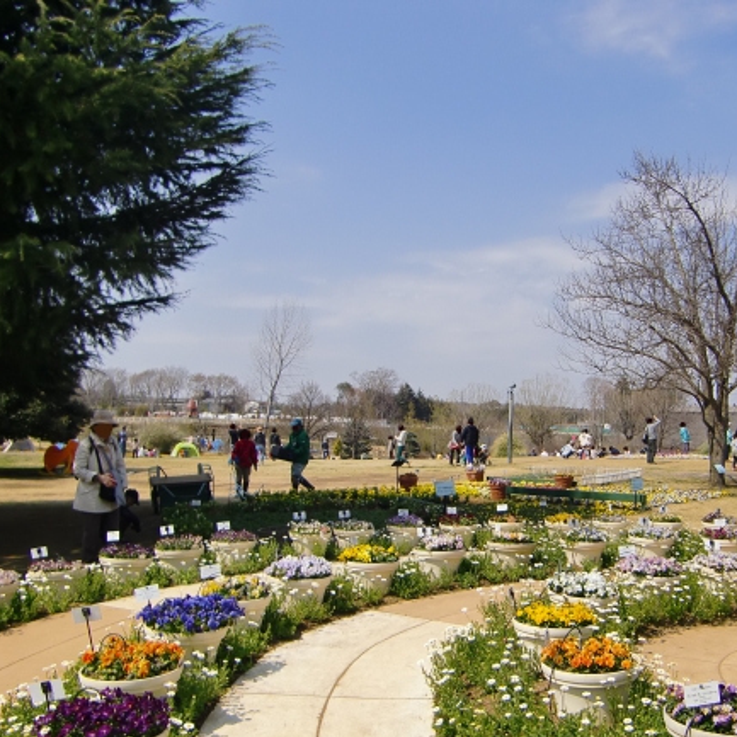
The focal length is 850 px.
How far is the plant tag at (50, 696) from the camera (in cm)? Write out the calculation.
Edge pixels: (29, 695), (64, 686)
True span: about 19.5 cm
Span in the image = sqrt((64 - 29)^2 + (695 - 686)^2) = 36 px
Distance = focal length * true span / span in the image = 850 * 19.5 / 36 = 460.4 cm
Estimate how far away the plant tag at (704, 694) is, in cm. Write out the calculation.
Edge pixels: (683, 695), (721, 695)
True span: about 19.9 cm
Span in the image = 721 - 683 = 38 px
Distance = focal length * true span / span in the image = 850 * 19.9 / 38 = 445.1 cm
